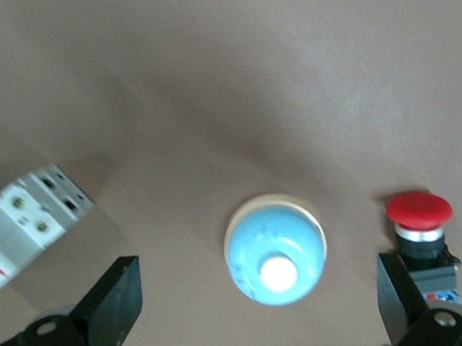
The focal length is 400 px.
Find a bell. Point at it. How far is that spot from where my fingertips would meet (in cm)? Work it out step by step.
Where the fingertips would meet: at (258, 261), depth: about 16.4 cm
Bell: at (275, 250), depth: about 22.5 cm
Ahead = object depth - fingertip depth = 22.5 - 16.4 = 6.1 cm
Right of the fingertips: about 0.5 cm
Down from the fingertips: about 1.7 cm
Total distance = sqrt(ahead^2 + right^2 + down^2) = sqrt(6.1^2 + 0.5^2 + 1.7^2) = 6.4 cm
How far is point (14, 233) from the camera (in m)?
0.203
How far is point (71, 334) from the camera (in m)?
0.101
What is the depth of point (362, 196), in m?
0.260
